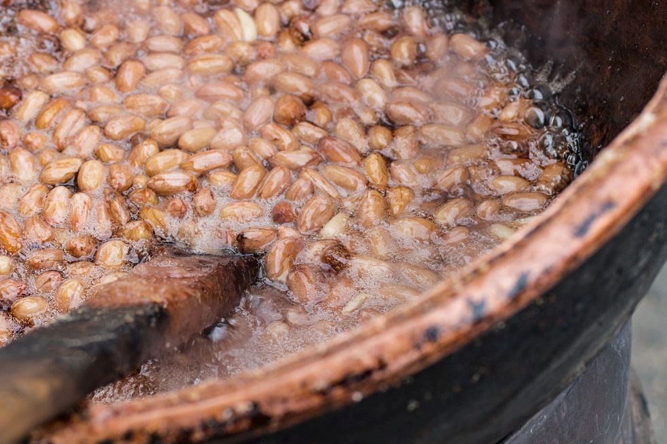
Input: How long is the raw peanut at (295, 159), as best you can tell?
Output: 1.6 centimeters.
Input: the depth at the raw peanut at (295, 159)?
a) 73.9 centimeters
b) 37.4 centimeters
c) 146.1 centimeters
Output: b
